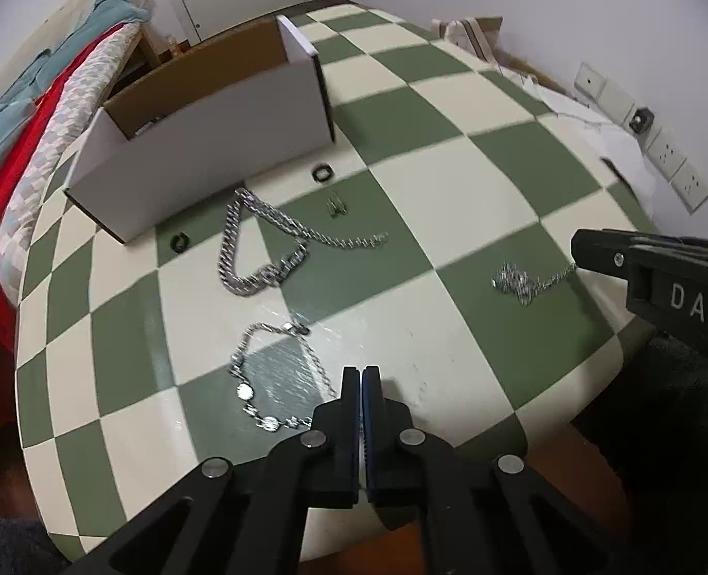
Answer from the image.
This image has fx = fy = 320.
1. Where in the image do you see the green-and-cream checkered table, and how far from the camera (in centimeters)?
(406, 113), 21 centimetres
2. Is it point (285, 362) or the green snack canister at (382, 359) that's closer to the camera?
No green snack canister in view, so I can't say.
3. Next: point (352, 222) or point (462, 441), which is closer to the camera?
Point (462, 441) is in front.
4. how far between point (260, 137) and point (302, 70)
5 centimetres
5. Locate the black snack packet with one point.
I don't see the black snack packet anywhere in the frame.
